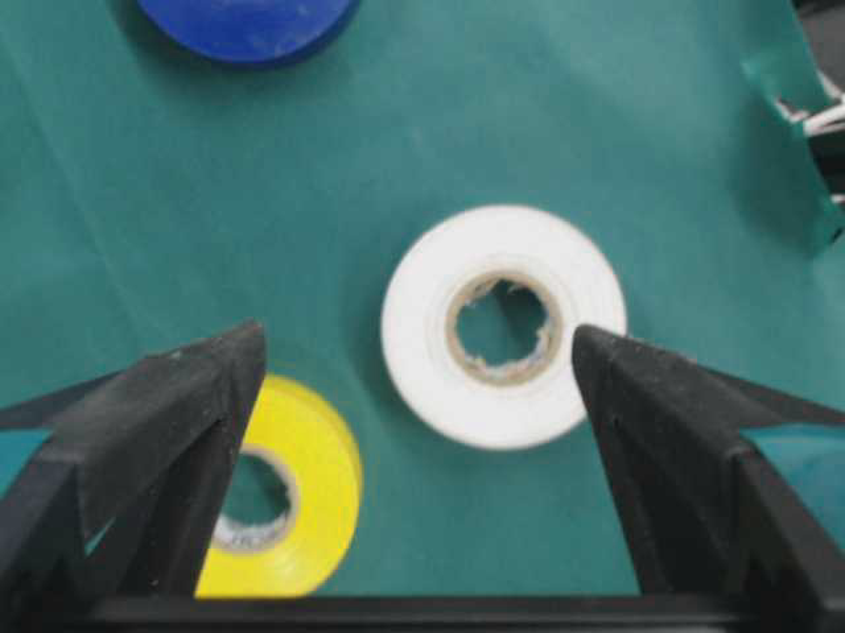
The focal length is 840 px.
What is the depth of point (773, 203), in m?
0.283
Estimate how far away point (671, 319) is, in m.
0.288
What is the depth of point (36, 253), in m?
0.290
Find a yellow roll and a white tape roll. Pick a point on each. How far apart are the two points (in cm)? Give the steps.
Yellow roll: pixel (295, 429), depth: about 27.4 cm
White tape roll: pixel (520, 402), depth: about 27.4 cm
Difference across the image: about 7.4 cm
Depth difference = 27.4 - 27.4 = 0.0 cm
Straight-line distance = sqrt(difference across the image^2 + depth difference^2) = sqrt(7.4^2 + 0.0^2) = 7.4 cm
